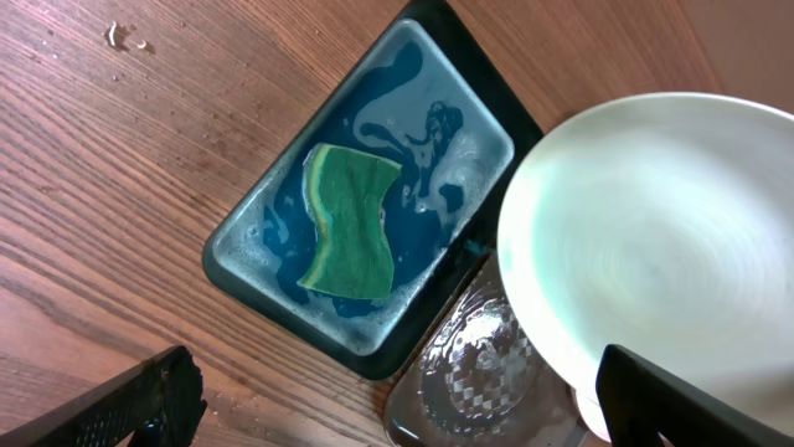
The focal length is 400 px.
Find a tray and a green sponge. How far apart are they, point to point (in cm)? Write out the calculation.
Tray: pixel (423, 109), depth ≈ 35.4 cm
Green sponge: pixel (351, 175), depth ≈ 32.7 cm
Offset across the image ≈ 8.6 cm
Depth offset = 35.4 - 32.7 = 2.7 cm
Straight-line distance = sqrt(offset across the image^2 + depth offset^2) = sqrt(8.6^2 + 2.7^2) = 9.0 cm
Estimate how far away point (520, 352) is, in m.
0.451
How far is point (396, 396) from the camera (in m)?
0.383
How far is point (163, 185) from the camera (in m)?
0.277
